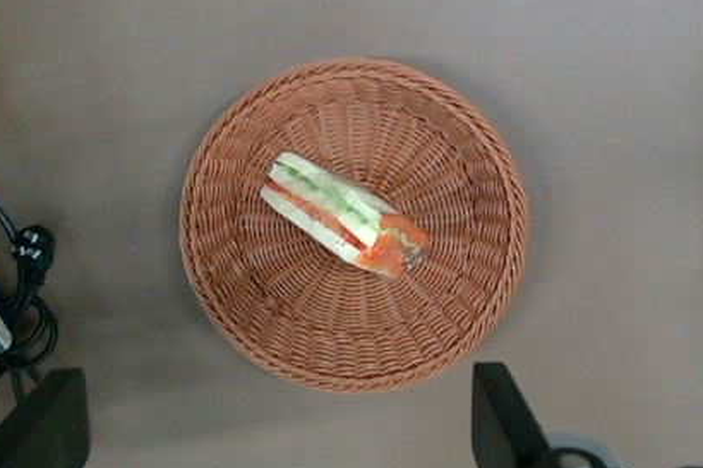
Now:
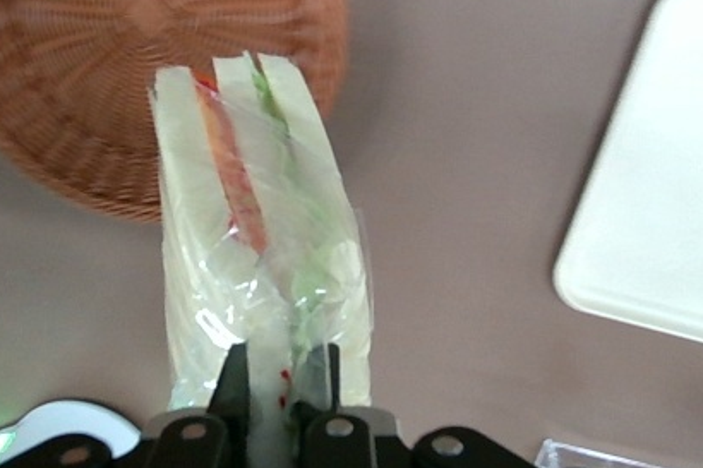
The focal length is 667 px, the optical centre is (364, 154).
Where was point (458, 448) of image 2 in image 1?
on the gripper
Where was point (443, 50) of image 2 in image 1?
[581, 160]
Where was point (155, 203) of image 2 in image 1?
[413, 365]
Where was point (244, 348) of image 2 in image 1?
moved
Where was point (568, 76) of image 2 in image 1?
[681, 141]
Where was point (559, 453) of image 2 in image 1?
out of view
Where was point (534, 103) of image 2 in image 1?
[664, 171]
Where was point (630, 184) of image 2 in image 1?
out of view
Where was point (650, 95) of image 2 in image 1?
out of view
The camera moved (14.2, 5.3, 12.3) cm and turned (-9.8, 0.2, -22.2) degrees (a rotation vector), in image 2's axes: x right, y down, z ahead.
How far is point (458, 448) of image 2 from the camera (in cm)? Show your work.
Same point in image 1: it moves with the camera, so can't triangulate
Estimated depth ≈ 10.8 cm
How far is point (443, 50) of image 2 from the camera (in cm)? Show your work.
Same point in image 1: (581, 160)
Lens distortion: small
With the camera's turn undone = (581, 160) rotated by (9.8, -0.2, 22.2) degrees = (582, 130)
Parallax in x = 582 - 443 = 139 px
Pixels from centre = 582 - 364 = 218 px
Depth = (focal length * move right - pixels from centre * move ahead) / parallax = (667 * 14.2 - 218 * 12.3) / 139 = (9471.4 - 2681.4) / 139 = 6790 / 139 = 48.8 cm
